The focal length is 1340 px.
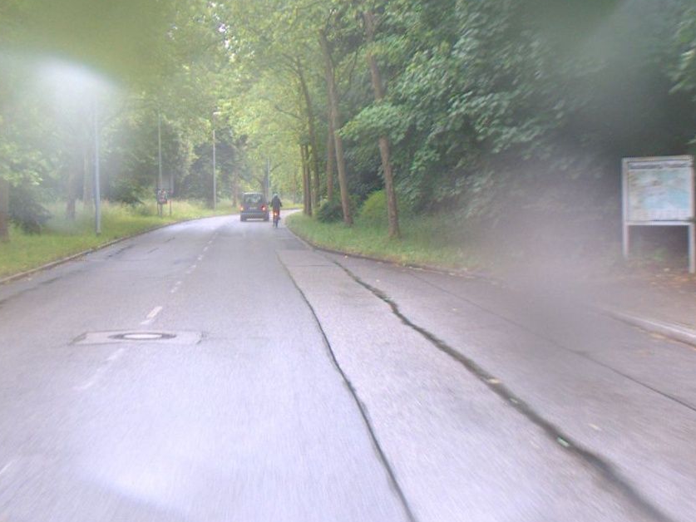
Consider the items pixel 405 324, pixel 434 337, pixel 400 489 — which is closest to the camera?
pixel 400 489

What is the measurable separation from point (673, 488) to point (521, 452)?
4.29 feet

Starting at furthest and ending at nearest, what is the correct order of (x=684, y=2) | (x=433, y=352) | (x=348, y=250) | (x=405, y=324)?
(x=348, y=250), (x=684, y=2), (x=405, y=324), (x=433, y=352)

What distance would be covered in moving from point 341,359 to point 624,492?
621 cm

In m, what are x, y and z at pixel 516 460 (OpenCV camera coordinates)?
(1.01, 1.14, 8.17)

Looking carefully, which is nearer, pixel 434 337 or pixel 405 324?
pixel 434 337

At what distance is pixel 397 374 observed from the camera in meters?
12.4

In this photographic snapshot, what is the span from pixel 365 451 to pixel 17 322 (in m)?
10.1

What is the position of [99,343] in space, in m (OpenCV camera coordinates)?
(-2.69, 0.85, 14.46)

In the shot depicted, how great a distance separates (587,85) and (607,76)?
65cm

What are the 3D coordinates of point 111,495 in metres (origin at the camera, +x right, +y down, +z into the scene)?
(-1.25, 1.18, 7.09)

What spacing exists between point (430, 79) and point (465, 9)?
57.7 inches

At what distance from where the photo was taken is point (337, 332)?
15.9m

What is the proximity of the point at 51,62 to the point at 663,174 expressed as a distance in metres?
30.2

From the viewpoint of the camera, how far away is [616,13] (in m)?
22.3

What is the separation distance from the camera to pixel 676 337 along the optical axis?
48.9ft

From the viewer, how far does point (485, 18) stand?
83.5 feet

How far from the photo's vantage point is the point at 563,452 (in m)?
8.52

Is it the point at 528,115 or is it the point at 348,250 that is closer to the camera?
the point at 528,115

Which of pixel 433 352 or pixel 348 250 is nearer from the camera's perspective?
pixel 433 352

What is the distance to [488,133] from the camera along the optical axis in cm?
2523

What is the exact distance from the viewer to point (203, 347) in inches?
563

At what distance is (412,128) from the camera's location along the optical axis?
33.4 metres
